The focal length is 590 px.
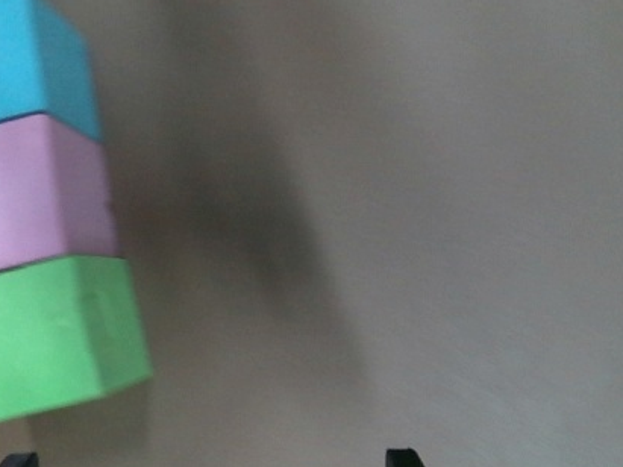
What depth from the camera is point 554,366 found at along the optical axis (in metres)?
0.27

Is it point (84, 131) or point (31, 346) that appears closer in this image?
point (31, 346)

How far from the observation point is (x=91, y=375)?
0.22 meters

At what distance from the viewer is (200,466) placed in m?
0.28

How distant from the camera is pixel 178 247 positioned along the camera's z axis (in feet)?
0.95

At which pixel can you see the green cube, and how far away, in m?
(44,341), 0.226 m

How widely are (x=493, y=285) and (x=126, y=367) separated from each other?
17.1 centimetres

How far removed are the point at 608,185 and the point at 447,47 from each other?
9.7cm

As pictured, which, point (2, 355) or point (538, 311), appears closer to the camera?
point (2, 355)

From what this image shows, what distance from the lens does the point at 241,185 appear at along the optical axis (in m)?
0.29

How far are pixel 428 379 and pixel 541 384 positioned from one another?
0.05 m

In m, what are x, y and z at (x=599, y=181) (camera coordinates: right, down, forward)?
(0.130, -0.024, 0.279)

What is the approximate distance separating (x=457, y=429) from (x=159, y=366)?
0.14m

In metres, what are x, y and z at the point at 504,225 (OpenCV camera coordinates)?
(0.088, -0.004, 0.279)

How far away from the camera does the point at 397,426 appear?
0.27 metres

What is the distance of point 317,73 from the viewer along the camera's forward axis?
0.965 ft

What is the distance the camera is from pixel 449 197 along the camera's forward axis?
11.12 inches
